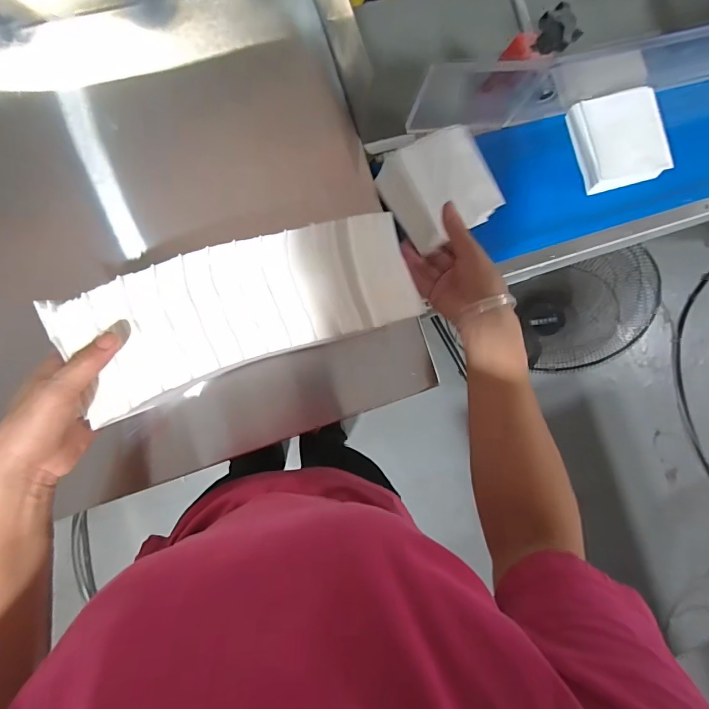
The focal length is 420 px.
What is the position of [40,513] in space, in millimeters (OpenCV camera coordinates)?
(-235, 120, 314)

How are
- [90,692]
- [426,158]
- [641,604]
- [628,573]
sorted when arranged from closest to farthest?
[90,692], [641,604], [426,158], [628,573]

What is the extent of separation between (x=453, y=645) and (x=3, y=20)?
0.67 meters

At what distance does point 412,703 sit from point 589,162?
1.852 feet

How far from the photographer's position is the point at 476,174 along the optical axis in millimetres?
470

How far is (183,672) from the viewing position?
180 mm

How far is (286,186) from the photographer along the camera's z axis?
0.47 metres

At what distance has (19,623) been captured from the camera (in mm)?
303

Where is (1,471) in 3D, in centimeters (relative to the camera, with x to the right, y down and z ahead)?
(-24.7, 8.2, 29.3)

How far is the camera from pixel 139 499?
1.26m

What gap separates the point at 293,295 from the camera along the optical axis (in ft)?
1.20

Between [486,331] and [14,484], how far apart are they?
395mm

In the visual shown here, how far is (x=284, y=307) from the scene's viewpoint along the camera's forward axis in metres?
0.37

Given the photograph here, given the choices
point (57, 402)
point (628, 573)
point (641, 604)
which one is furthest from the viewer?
point (628, 573)

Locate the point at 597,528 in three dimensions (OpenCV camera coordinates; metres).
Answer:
(0.823, 0.590, 1.419)

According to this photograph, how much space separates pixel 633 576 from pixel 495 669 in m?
1.67

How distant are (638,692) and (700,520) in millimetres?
1771

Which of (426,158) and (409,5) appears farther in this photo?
(409,5)

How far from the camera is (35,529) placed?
0.31m

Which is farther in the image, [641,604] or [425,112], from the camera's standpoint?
[425,112]

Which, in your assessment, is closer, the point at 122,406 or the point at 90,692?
the point at 90,692

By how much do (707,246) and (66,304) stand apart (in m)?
1.93

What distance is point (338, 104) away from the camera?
473mm
